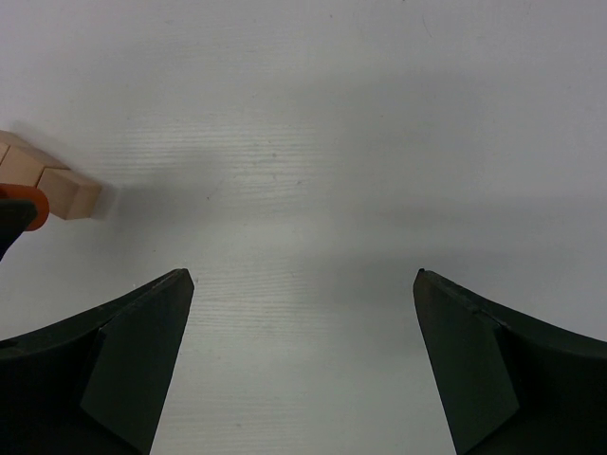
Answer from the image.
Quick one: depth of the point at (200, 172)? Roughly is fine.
About 300 millimetres.
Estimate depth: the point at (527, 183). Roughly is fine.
About 290 millimetres.
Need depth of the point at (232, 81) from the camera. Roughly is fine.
About 293 millimetres.
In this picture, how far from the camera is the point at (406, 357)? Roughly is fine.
About 305 millimetres.
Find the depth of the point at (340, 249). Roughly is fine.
About 300 millimetres.
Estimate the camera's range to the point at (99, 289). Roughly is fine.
About 312 millimetres.
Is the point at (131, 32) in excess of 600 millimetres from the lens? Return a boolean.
False
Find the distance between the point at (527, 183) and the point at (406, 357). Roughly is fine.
About 169 millimetres.
